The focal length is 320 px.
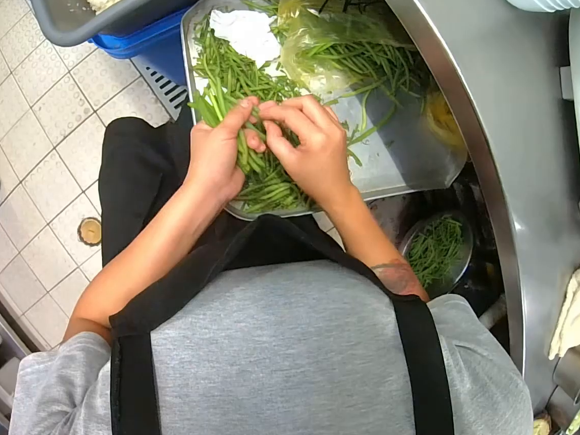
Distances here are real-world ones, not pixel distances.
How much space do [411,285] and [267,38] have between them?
1.293 feet

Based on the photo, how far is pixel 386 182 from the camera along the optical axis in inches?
19.73

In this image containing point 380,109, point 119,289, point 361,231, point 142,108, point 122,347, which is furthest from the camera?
point 142,108

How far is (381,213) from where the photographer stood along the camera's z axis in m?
1.193

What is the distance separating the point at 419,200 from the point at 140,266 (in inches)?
40.50

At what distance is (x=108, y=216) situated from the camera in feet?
1.556

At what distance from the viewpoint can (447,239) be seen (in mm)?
989

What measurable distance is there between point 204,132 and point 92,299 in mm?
218

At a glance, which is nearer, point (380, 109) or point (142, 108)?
point (380, 109)

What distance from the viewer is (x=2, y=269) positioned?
34.37 inches

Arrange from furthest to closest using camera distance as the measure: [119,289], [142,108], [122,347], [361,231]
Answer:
[142,108] > [361,231] > [119,289] > [122,347]

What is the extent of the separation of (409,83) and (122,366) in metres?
0.551

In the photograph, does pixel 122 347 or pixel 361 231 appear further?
pixel 361 231

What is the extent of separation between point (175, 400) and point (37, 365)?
16.6 cm

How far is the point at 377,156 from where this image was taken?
0.496 metres

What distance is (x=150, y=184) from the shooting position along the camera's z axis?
46.1 centimetres

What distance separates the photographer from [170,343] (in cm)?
18.6

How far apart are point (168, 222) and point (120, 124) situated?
0.348 m

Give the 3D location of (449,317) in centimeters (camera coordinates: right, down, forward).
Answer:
(16.8, 9.6, 28.2)

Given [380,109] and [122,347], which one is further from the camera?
[380,109]

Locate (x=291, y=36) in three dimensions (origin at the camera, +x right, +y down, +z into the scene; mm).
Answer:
(12, -252, 386)

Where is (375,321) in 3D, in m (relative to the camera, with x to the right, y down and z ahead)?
(0.064, 0.073, 0.214)

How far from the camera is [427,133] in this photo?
509mm
